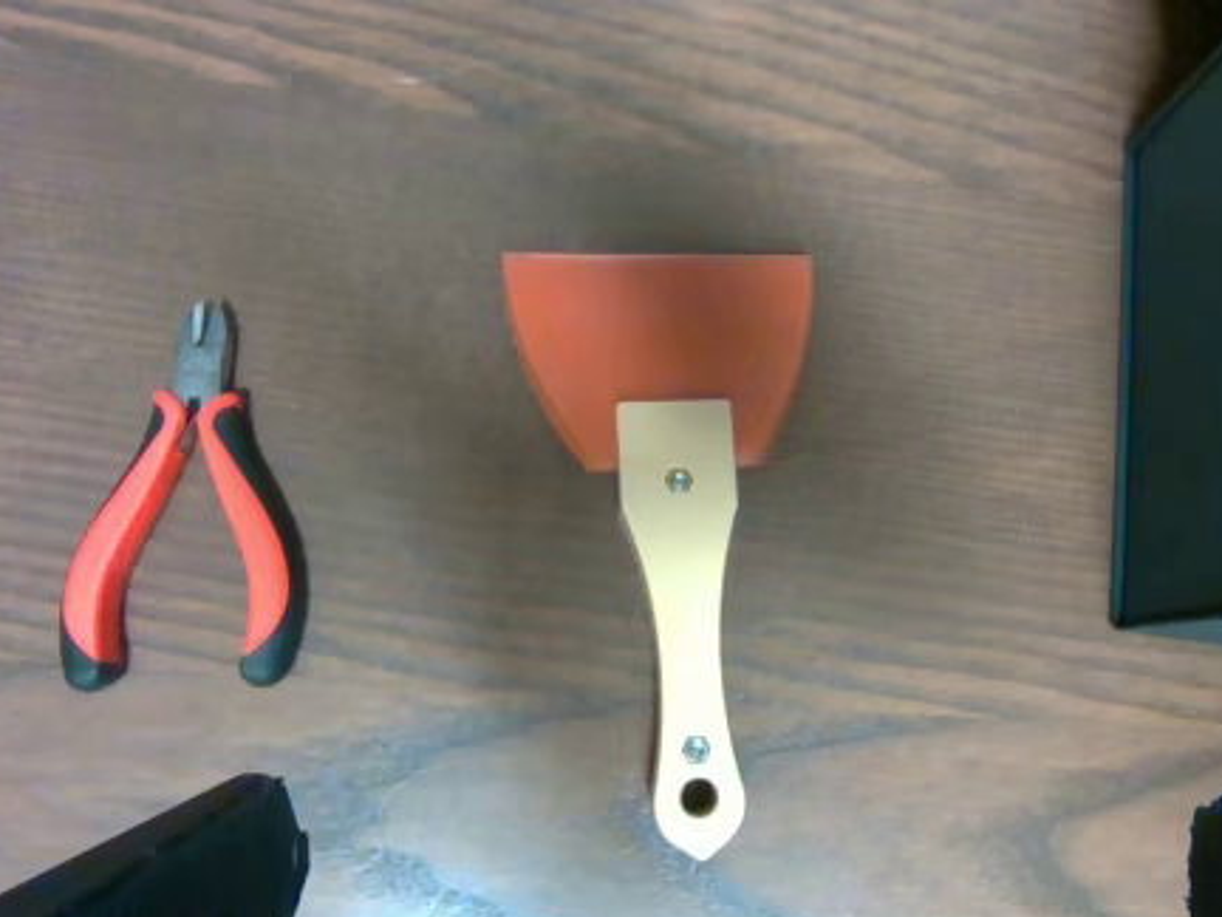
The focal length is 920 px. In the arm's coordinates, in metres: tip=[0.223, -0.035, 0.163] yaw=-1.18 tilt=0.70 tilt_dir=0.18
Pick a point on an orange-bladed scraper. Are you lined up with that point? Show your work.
Orange-bladed scraper: pixel (660, 335)
Where the gripper would land if it went straight down: (638, 766)
Gap right in the picture ≈ 0.001 m
Gap up in the picture ≈ 0.127 m
Picture right, in the arm's axes = (cos(yaw), sin(yaw)) = (cos(-1.18), sin(-1.18)) = (0.381, -0.925)
Picture up, in the arm's axes = (-sin(yaw), cos(yaw)) = (0.925, 0.381)
Move = gap right × picture right + gap up × picture up = 0.001 × (0.381, -0.925) + 0.127 × (0.925, 0.381) = (0.118, 0.047) m
Target = tip + move = (0.223, -0.035) + (0.118, 0.047) = (0.341, 0.012) m
Length of the move = √(0.118² + 0.047²) = 0.127 m
Lined up (within 0.02 m)? 0.127 ≥ 0.02, so no
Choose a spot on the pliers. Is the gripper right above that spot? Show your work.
Pliers: pixel (199, 397)
Where the gripper would land if it went straight down: (638, 766)
Gap right in the picture ≈ -0.126 m
Gap up in the picture ≈ 0.098 m
Picture right, in the arm's axes = (cos(yaw), sin(yaw)) = (cos(-1.18), sin(-1.18)) = (0.381, -0.925)
Picture up, in the arm's axes = (-sin(yaw), cos(yaw)) = (0.925, 0.381)
Move = gap right × picture right + gap up × picture up = -0.126 × (0.381, -0.925) + 0.098 × (0.925, 0.381) = (0.043, 0.154) m
Target = tip + move = (0.223, -0.035) + (0.043, 0.154) = (0.266, 0.119) m
Length of the move = √(0.043² + 0.154²) = 0.160 m
Lined up (within 0.02 m)? 0.160 ≥ 0.02, so no
